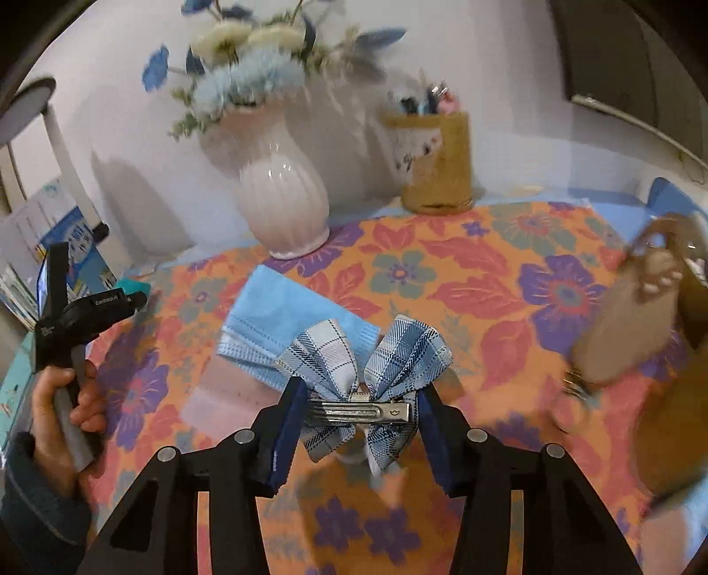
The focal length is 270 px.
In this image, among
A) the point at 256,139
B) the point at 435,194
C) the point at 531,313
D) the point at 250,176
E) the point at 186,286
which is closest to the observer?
the point at 531,313

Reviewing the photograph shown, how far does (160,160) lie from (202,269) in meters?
0.21

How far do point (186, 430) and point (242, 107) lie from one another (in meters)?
0.27

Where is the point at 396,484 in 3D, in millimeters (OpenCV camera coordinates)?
(21, 91, 122)

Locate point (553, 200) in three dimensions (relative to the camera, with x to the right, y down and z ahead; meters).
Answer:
(0.266, -0.150, 0.274)

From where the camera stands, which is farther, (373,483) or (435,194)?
(435,194)

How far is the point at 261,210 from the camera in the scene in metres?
0.24

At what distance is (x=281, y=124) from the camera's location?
20.8cm

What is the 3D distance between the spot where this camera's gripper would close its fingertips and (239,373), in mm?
88

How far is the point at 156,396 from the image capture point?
0.19m

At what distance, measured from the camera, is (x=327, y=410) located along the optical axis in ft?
0.37

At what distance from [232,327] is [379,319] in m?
0.11

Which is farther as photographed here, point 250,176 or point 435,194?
point 435,194

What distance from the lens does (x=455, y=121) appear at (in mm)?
217

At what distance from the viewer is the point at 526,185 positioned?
1.089 feet

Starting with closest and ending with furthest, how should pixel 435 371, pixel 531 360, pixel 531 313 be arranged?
pixel 435 371
pixel 531 360
pixel 531 313

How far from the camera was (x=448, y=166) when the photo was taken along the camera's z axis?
0.25 meters

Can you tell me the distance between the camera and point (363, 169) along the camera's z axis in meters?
0.34

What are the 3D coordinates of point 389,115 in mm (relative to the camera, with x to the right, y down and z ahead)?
(37, -221, 247)

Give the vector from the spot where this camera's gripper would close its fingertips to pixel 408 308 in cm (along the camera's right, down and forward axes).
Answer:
(3.9, -3.9, 7.6)

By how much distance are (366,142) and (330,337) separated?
0.990 ft

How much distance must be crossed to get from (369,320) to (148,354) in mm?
242

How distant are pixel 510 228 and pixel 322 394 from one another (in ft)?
0.84

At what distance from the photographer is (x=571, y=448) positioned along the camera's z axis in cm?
10.5

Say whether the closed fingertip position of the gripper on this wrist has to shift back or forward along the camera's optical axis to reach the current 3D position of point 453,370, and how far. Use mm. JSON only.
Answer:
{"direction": "forward", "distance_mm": 33}

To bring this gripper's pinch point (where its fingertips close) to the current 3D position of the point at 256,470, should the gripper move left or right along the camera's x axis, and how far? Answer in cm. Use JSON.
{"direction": "left", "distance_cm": 3.0}

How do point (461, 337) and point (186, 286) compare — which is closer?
point (461, 337)
